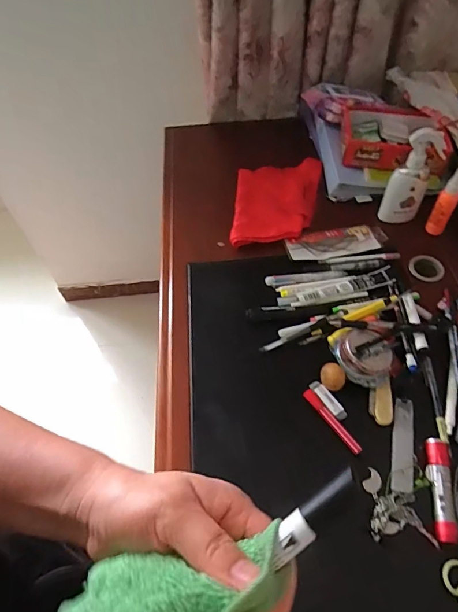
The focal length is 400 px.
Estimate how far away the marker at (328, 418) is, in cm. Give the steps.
Edges: (305, 390), (360, 454)
Actual size across the view ≈ 11.2 cm
Size in the image = √((360 − 305)² + (454 − 390)²) = 84 px
Depth = focal length × actual size / size in the image = 400 × 11.2 / 84 = 53.3 cm
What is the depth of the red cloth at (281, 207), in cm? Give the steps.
Edges: (234, 203), (316, 203)
Actual size across the view ≈ 15.7 cm
Size in the image = 316 − 234 = 82 px
Depth = focal length × actual size / size in the image = 400 × 15.7 / 82 = 76.6 cm
